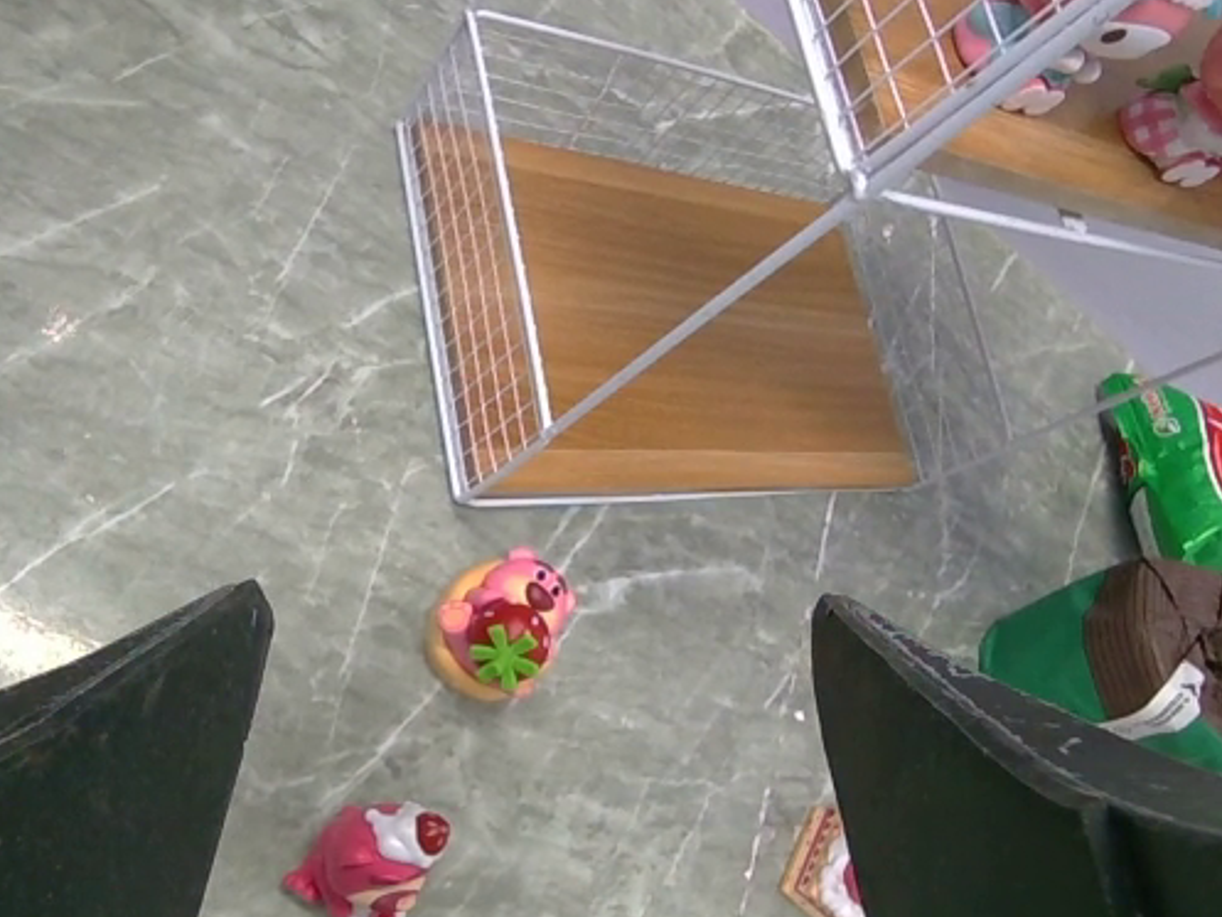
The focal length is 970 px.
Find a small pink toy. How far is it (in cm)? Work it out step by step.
Pixel: (367, 866)
Edges: (328, 825), (417, 895)
Size in the image = √((417 − 328)² + (895 − 825)²) = 113 px
Actual size ≈ 3.8 cm
Distance from the camera = focal length × actual size / size in the image = 970 × 3.8 / 113 = 32.6 cm
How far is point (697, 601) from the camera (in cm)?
47.6
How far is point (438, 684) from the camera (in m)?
0.394
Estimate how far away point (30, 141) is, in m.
0.375
